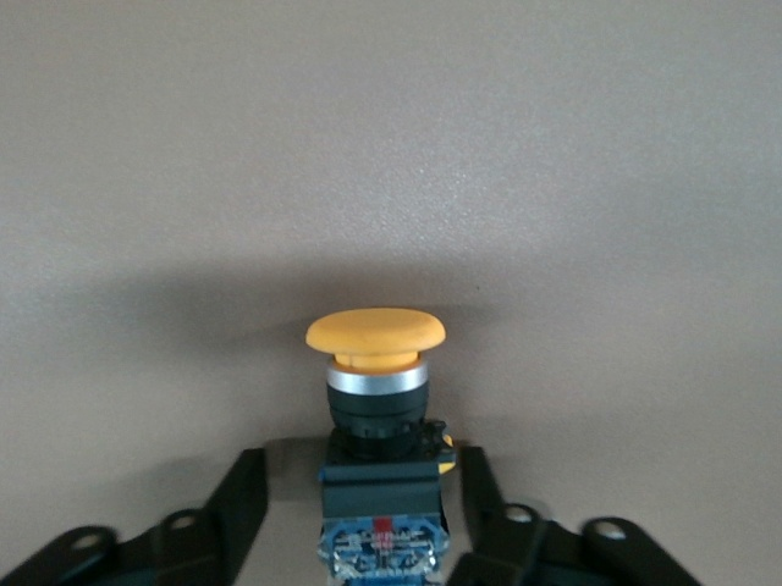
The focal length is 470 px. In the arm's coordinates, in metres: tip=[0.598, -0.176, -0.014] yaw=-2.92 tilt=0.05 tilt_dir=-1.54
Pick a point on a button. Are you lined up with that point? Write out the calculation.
Button: pixel (376, 416)
Going straight down, the gripper lands at: (362, 466)
Offset right in the image ≈ 0.006 m
Offset up in the image ≈ 0.027 m
Image right, in the arm's axes = (cos(yaw), sin(yaw)) = (cos(-2.92), sin(-2.92)) = (-0.976, -0.220)
Image up, in the arm's axes = (-sin(yaw), cos(yaw)) = (0.220, -0.976)
Move = offset right × image right + offset up × image up = 0.006 × (-0.976, -0.220) + 0.027 × (0.220, -0.976) = (0.000, -0.028) m
New position = tip + move = (0.598, -0.176) + (0.000, -0.028) = (0.598, -0.204) m
Length of the move = √(0.000² + (-0.028)²) = 0.028 m
Lined up (within 0.02 m)? 0.028 ≥ 0.02, so no
